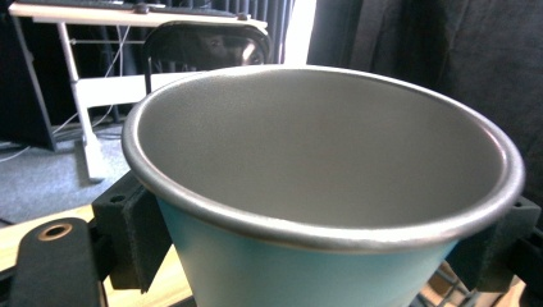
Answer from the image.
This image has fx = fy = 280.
(1) The surface at <22, 83> or the surface at <260, 18>: which one is farther away from the camera? Tell me briefly.
Solution: The surface at <260, 18> is farther.
(2) Quick one: depth of the surface at <137, 283>? Tell me briefly.
Solution: 0.07 m or so.
(3) When you look at this photo, can you tell me which of the two, the surface at <62, 58> or the surface at <28, 102>, is positioned farther away from the camera that took it? Tell me briefly.
Solution: The more distant is the surface at <62, 58>.
